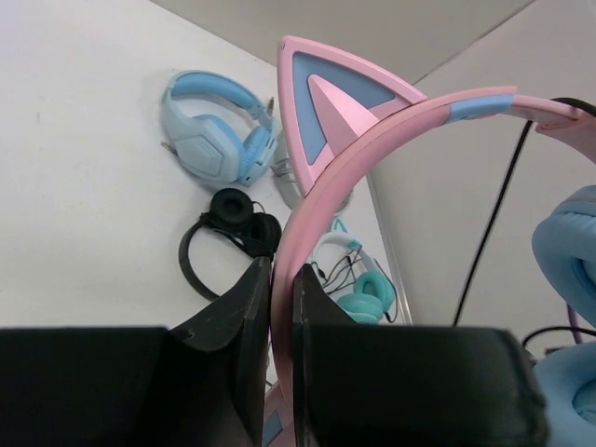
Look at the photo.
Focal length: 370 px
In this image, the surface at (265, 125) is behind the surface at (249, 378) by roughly 573 mm.
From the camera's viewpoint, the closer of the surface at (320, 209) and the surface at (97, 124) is the surface at (320, 209).
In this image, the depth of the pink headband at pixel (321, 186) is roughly 124 mm.
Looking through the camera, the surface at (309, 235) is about 126 mm away.
